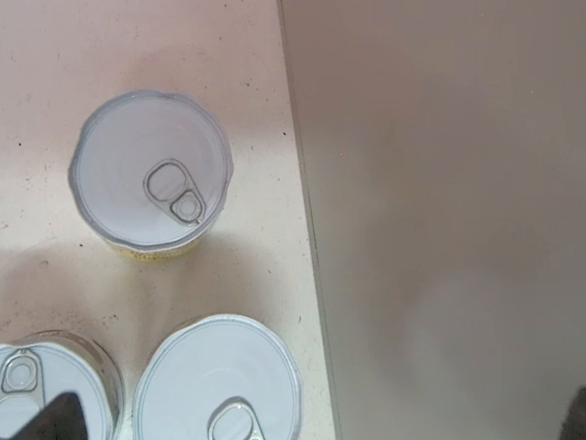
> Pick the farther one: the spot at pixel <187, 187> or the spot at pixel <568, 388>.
Looks like the spot at pixel <187, 187>.
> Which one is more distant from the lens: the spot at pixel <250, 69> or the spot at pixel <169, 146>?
The spot at pixel <250, 69> sits farther back.
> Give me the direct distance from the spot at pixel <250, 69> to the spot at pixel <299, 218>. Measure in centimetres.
Straight line: 9.7 centimeters.
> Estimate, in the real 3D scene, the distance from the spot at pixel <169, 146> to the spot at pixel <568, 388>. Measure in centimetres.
~19.3 centimeters
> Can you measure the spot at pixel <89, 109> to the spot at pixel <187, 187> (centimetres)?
Best guess: 9.9 centimeters.
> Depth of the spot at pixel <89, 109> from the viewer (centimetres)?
Estimated at 30.4 centimeters.
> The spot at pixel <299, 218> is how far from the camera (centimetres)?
It's about 32.5 centimeters away.
